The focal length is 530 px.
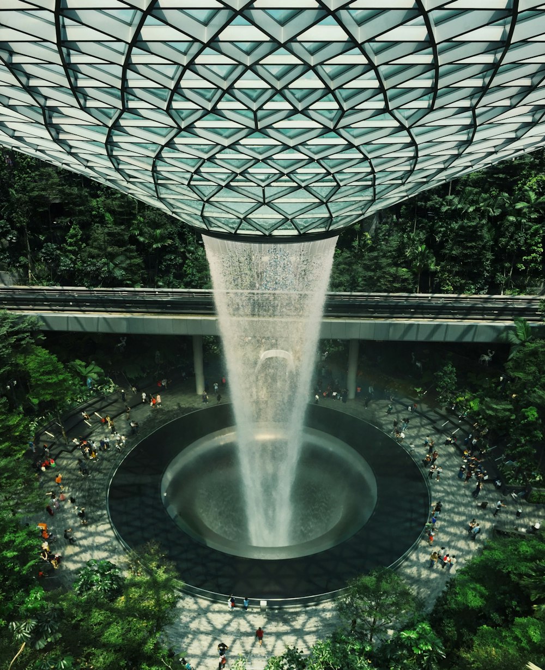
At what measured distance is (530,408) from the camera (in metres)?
37.5

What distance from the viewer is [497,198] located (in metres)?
54.8

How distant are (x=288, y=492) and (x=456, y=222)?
3483 centimetres

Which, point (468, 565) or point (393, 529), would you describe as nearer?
point (468, 565)

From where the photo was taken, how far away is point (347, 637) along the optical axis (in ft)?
72.9

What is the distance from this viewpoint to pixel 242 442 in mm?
42719

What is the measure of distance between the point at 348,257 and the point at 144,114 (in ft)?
123

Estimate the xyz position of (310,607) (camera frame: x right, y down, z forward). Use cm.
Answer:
(206, 1479, 2897)

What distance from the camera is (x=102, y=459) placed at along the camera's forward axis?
4112cm

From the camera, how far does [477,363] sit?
52.2 metres

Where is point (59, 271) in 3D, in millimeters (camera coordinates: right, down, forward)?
(-22990, -6870, 57406)

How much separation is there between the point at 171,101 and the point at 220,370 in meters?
37.3

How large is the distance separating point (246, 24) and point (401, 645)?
23494 mm

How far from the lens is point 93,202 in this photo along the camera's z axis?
60.8 meters

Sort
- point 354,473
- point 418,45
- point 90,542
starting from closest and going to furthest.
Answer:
point 418,45 → point 90,542 → point 354,473

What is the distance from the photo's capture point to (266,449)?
139 ft

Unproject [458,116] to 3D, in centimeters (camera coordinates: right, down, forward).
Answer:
(822, -968, 2359)

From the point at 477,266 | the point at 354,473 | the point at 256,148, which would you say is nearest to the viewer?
the point at 256,148

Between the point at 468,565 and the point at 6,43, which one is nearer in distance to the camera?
the point at 6,43

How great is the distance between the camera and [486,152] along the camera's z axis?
30.3m

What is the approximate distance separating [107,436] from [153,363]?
38.5ft

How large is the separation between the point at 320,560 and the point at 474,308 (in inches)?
1029

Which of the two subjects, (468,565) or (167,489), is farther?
(167,489)
